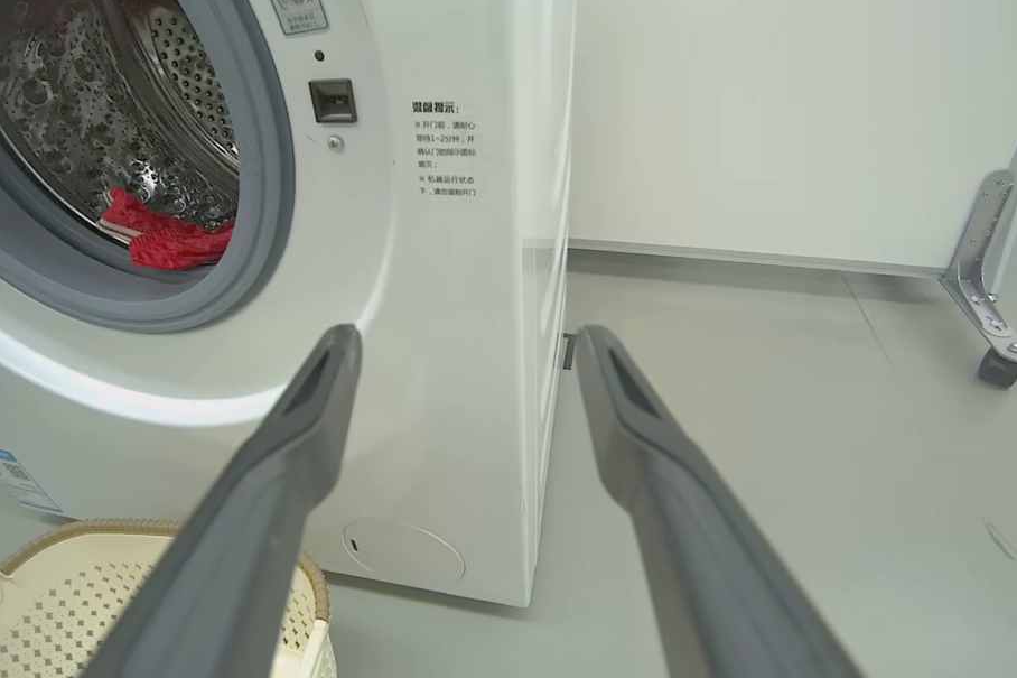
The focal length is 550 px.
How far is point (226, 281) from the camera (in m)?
0.34
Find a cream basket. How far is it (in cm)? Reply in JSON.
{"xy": [66, 582], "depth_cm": 44.1}
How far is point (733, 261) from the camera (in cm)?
84.7
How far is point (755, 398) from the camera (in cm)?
68.8
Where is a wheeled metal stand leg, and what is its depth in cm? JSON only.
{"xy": [1001, 367], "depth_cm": 65.1}
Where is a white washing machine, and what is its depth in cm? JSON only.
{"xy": [270, 58], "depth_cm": 26.0}
